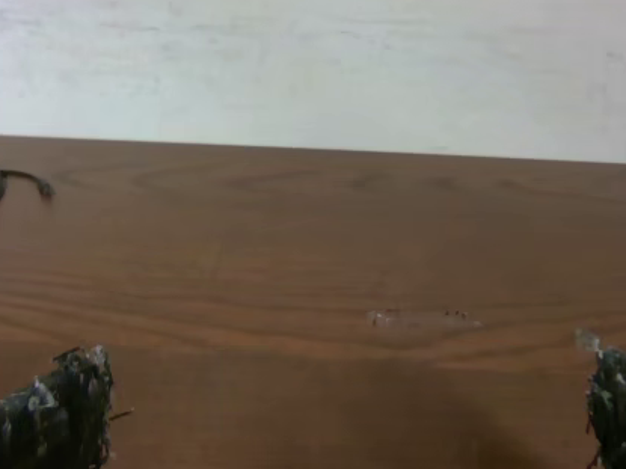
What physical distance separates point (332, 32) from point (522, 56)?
0.217m

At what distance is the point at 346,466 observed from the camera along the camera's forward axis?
26.2cm

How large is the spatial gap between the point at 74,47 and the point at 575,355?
60.6cm

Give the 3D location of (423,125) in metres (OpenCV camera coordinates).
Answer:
(0.135, -0.133, 0.588)

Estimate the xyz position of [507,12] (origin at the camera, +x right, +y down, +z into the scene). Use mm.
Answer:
(212, -242, 515)

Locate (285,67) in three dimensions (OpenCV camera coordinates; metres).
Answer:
(-0.031, -0.196, 0.568)

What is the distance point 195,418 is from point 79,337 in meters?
0.113

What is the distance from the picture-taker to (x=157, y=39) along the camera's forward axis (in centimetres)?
56.7

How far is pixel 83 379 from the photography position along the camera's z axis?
9.2cm

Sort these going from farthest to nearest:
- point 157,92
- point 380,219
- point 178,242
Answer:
point 157,92, point 380,219, point 178,242

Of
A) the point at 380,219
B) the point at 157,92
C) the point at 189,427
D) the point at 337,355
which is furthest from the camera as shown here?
the point at 157,92

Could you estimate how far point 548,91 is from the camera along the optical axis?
0.552 m

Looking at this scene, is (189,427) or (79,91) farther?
(79,91)

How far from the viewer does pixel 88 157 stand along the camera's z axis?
587 millimetres

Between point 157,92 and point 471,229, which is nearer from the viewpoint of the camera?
point 471,229

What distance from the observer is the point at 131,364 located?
0.323 metres

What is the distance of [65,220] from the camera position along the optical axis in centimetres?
47.0

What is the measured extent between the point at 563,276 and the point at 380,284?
0.154 metres

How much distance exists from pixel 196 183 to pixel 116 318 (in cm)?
21.4

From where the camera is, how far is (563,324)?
1.146ft

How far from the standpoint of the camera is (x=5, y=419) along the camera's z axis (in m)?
0.075

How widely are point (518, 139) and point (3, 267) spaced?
552mm

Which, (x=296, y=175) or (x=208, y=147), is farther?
(x=208, y=147)
